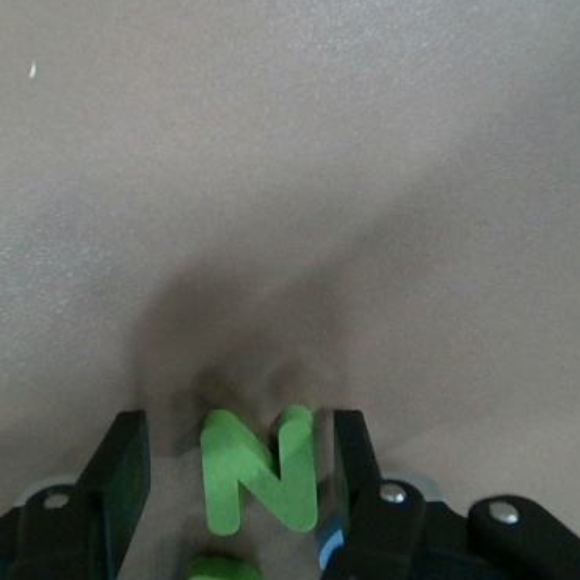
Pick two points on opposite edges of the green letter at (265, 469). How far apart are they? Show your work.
True size ≈ 2.9 cm
Endpoints: (203, 472), (313, 468)
Size in pixels = √((313 − 203)² + (472 − 468)²) = 110 px
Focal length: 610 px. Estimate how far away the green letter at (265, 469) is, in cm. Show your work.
Distance = focal length × true size / size in pixels = 610 × 2.9 / 110 = 16.1 cm
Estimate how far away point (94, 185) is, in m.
0.154
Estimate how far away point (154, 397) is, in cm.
16.3
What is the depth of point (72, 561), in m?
0.090
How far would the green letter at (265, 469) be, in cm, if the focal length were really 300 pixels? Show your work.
Distance = focal length × true size / size in pixels = 300 × 2.9 / 110 = 7.9 cm
